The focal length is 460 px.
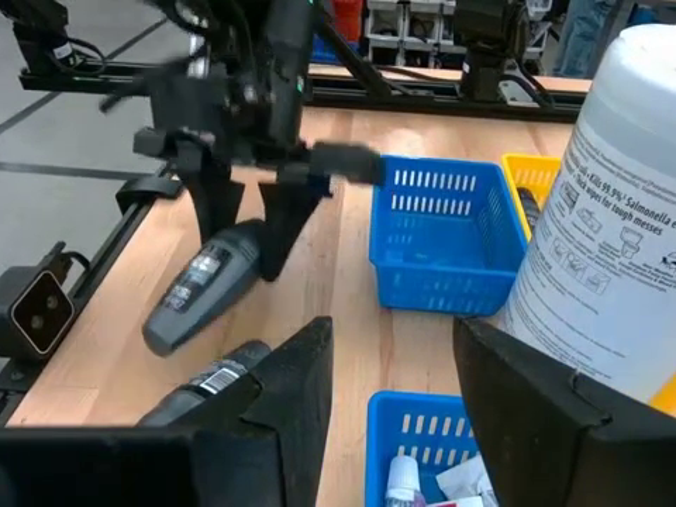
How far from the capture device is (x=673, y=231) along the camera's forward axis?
159 mm

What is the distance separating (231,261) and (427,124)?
394mm

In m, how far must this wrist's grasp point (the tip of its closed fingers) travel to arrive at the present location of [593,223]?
0.121

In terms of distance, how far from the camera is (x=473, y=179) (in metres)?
0.415

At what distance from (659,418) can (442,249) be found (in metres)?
0.348

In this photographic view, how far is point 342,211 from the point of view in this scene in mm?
443

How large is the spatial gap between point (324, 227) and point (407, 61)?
1.958 m

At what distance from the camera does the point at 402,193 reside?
0.428m

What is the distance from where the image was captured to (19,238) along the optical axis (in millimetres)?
1641

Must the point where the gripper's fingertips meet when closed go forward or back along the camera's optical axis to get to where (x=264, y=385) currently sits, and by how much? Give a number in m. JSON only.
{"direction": "back", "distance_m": 0.039}

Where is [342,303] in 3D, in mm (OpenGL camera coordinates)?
(4, -38, -351)

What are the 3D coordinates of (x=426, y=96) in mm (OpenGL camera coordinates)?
(119, 211, -614)

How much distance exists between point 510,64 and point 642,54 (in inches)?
20.10

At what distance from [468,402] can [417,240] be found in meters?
0.322

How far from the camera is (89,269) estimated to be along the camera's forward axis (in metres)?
0.369

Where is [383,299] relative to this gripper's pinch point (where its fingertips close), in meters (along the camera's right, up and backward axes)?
(0.021, -0.014, -0.227)

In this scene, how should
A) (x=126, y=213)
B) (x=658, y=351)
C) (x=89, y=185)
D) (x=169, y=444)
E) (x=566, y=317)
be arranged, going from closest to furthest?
(x=169, y=444) < (x=658, y=351) < (x=566, y=317) < (x=126, y=213) < (x=89, y=185)

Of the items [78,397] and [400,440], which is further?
[78,397]

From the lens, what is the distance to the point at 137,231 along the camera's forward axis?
1.345 feet

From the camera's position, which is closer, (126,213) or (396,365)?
(396,365)

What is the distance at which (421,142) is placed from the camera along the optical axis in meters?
0.557

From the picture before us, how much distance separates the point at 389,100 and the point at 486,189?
0.843 feet

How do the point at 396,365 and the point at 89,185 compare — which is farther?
the point at 89,185

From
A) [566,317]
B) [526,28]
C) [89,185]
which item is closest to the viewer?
[566,317]

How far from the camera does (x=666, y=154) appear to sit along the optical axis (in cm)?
15.1

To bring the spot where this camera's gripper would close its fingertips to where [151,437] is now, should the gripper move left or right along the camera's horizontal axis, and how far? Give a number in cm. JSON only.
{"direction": "left", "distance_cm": 2.7}

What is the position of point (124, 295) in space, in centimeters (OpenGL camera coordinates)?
(-16.2, -3.2, -35.1)
